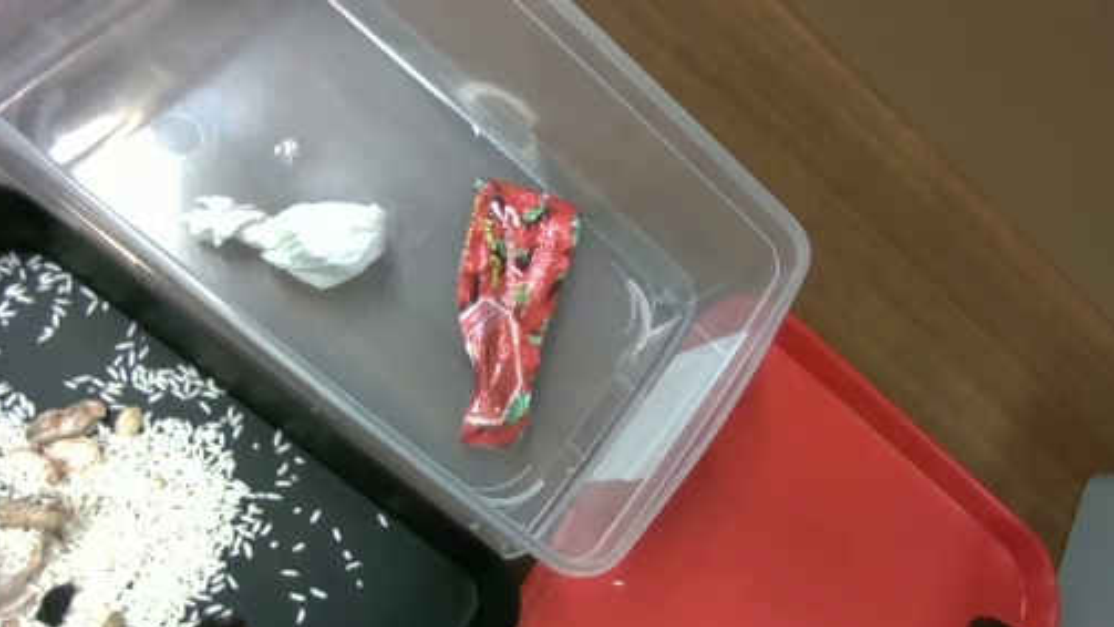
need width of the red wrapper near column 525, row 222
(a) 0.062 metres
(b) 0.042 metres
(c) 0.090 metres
b
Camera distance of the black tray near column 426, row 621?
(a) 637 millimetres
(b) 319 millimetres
b
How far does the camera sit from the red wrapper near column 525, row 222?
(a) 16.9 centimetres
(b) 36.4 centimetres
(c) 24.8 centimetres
b
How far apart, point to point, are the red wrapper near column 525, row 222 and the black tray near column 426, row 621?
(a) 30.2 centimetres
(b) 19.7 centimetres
b
